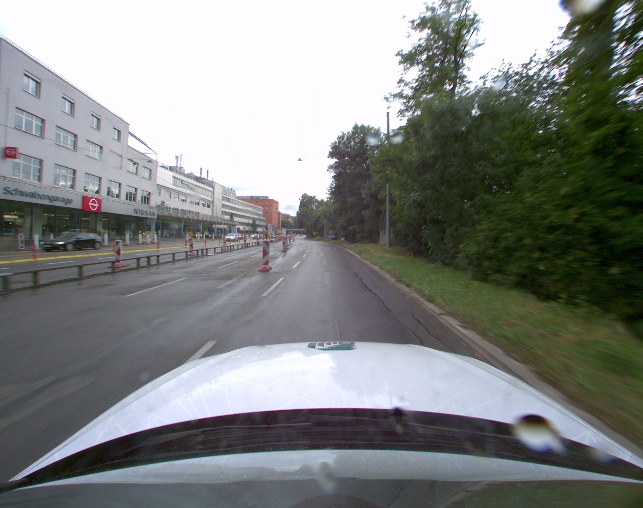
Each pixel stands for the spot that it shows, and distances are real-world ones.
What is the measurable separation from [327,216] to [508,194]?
3964 centimetres

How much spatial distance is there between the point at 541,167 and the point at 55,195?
3970 cm

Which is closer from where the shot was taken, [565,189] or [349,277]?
[565,189]

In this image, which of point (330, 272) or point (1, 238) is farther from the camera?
point (1, 238)

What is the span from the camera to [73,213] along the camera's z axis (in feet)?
107

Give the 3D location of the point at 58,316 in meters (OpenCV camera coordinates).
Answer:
(-5.01, 1.17, 5.81)

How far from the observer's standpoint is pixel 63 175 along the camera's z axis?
3071 centimetres

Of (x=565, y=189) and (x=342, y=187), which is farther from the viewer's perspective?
(x=342, y=187)

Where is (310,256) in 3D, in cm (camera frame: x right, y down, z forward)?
(-71, 12, 2070)

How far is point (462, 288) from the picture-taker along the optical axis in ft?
23.0

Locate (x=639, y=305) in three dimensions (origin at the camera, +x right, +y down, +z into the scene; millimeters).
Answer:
(6320, 993, 5737)

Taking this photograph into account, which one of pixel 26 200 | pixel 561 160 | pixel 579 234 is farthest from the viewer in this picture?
pixel 26 200

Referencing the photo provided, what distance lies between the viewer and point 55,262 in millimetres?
14820

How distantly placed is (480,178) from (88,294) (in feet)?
39.9

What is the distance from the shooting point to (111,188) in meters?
38.8

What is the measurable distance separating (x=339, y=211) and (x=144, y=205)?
3296 cm

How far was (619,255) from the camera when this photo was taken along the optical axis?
6327mm

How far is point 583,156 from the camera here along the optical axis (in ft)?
24.7

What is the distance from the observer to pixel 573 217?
751cm

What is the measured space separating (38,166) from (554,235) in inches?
1555

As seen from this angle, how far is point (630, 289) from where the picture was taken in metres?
5.80

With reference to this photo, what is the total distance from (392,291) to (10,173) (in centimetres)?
3397

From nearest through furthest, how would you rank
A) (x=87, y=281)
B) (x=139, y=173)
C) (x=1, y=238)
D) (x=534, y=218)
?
(x=534, y=218) → (x=87, y=281) → (x=1, y=238) → (x=139, y=173)
